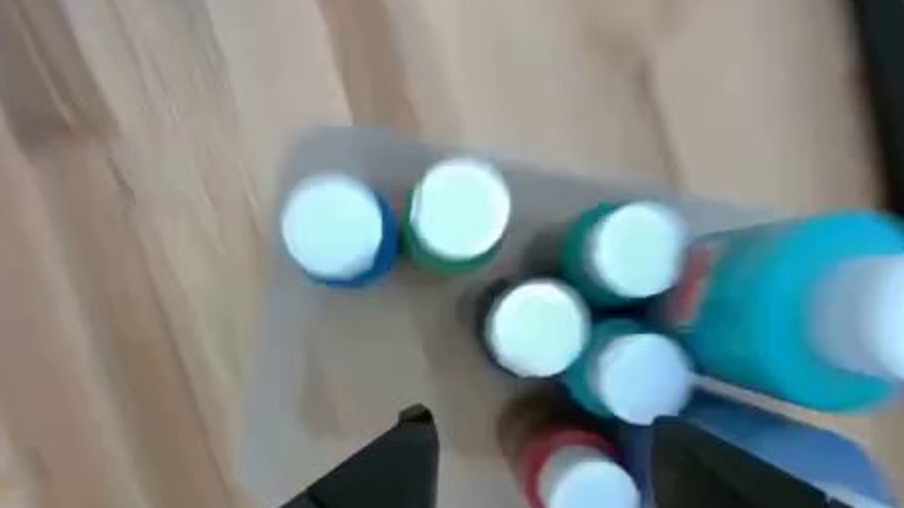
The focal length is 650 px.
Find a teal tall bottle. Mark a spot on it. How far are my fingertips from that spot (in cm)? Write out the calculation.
Where the fingertips would meet: at (551, 441), depth ≈ 10.9 cm
Teal tall bottle: at (821, 315), depth ≈ 13.9 cm
Forward = object depth - fingertip depth = 13.9 - 10.9 = 3.0 cm
Right of the fingertips ≈ 6.1 cm
Down from the fingertips ≈ -2.2 cm
Total distance = sqrt(forward^2 + right^2 + down^2) = sqrt(3.0^2 + 6.1^2 + (-2.2)^2) = 7.1 cm
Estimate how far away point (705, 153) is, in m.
0.287
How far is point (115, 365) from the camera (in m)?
0.266
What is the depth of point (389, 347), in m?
0.278
